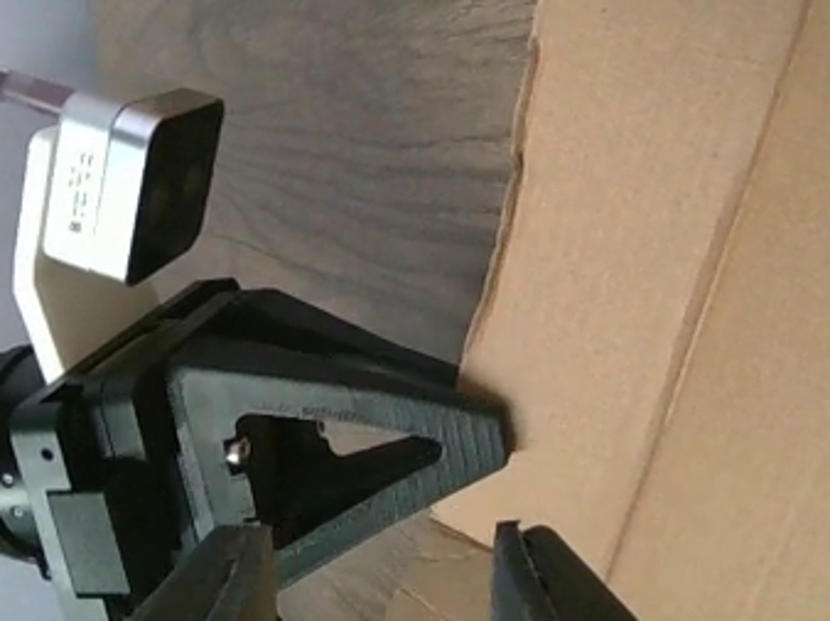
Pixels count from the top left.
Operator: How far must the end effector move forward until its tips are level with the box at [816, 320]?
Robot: about 8.0cm
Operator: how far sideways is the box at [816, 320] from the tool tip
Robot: right by 7.9cm
